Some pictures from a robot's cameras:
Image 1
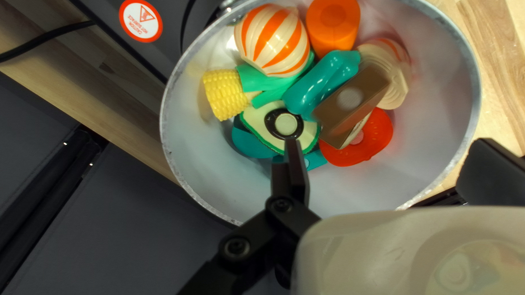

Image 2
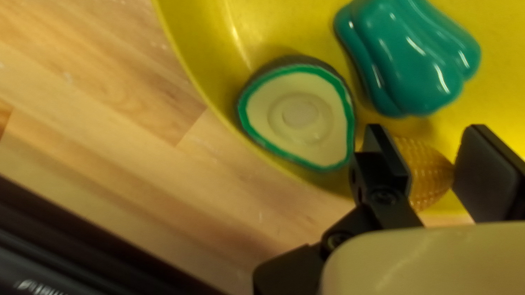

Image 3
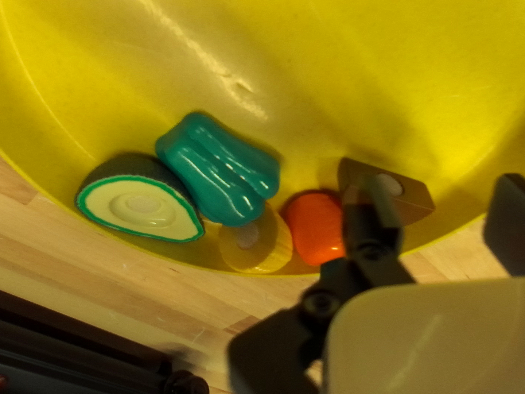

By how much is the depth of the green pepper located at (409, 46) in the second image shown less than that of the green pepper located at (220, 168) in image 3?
3.8 cm
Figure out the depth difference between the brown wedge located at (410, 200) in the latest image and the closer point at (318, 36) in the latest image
3.2 cm
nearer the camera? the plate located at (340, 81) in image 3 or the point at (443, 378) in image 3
the point at (443, 378) in image 3
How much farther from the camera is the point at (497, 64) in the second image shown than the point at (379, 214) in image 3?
2.7 cm
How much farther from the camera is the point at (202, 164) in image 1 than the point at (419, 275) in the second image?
15.6 cm
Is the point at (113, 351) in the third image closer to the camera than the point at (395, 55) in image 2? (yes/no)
no
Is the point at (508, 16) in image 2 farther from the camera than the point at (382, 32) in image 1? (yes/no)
no
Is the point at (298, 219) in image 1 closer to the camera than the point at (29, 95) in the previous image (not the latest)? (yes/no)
yes
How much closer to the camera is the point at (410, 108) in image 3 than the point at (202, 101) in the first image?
4.4 cm
